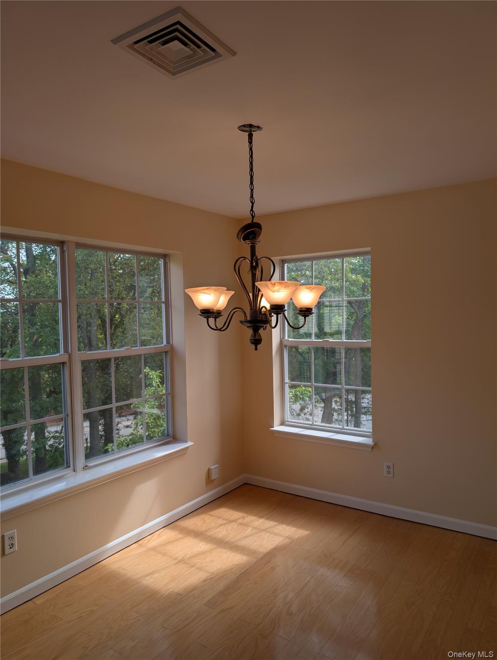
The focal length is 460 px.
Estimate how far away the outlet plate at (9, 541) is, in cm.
246.9
